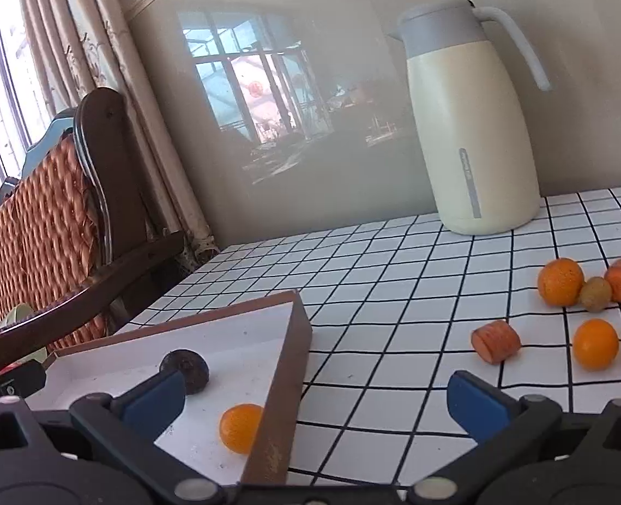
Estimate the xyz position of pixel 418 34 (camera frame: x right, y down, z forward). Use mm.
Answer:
(114, -237, 385)

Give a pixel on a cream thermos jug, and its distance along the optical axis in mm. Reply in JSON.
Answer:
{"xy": [472, 119], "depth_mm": 387}

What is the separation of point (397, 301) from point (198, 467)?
0.227 meters

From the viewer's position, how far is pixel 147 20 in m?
0.681

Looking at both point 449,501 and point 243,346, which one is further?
point 243,346

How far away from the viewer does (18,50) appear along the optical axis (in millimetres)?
1150

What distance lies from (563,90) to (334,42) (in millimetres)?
333

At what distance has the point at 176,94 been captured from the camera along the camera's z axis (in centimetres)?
72.5

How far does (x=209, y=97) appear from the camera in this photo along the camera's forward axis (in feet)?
2.281

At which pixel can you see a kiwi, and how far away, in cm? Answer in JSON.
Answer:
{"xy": [595, 293], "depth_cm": 23.6}

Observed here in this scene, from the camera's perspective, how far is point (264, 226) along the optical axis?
29.85 inches

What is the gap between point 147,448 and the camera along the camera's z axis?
6.5 cm

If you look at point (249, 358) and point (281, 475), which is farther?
point (249, 358)

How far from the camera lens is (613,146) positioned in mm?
421

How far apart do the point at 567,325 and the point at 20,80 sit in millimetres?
1785

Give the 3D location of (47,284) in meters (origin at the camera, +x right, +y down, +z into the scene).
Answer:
(-0.627, 0.068, 0.824)

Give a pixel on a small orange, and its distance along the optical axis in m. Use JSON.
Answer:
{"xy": [241, 427], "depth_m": 0.227}

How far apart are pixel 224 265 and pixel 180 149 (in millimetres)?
284

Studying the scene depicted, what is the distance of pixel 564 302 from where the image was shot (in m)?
0.256

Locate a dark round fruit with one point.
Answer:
[186,367]

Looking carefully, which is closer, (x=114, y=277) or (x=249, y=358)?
(x=249, y=358)
